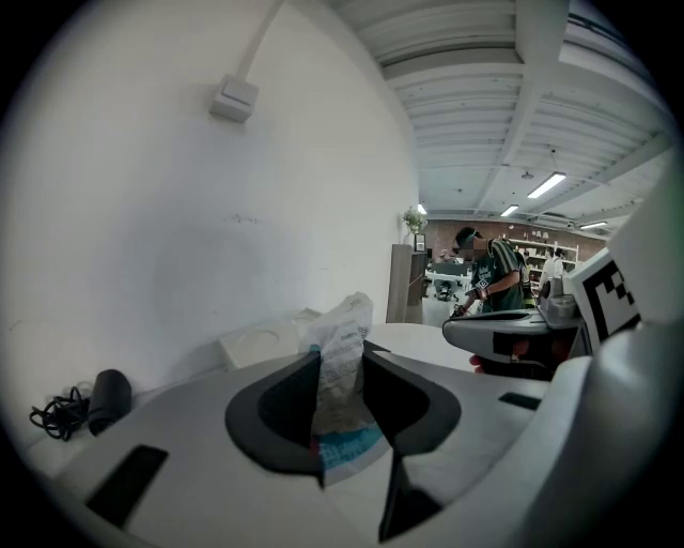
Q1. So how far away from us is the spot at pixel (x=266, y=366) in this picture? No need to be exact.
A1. The camera depth at the spot at pixel (x=266, y=366) is 76 millimeters.

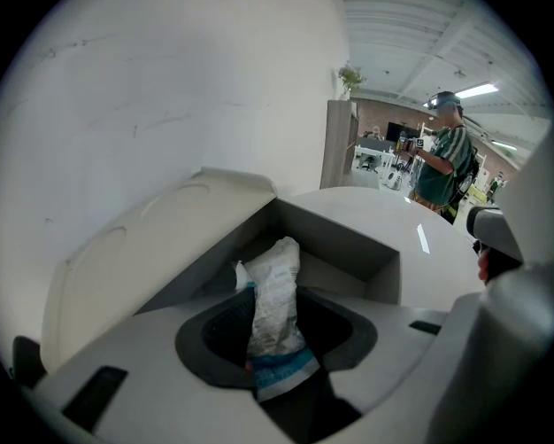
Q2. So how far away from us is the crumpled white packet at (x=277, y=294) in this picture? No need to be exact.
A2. The camera depth at the crumpled white packet at (x=277, y=294) is 89 millimeters.

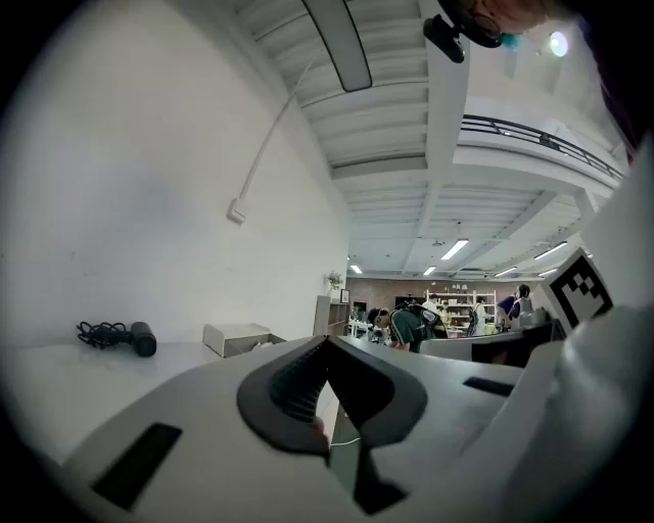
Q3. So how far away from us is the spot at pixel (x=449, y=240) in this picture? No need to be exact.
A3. The camera depth at the spot at pixel (x=449, y=240) is 2774 millimeters.

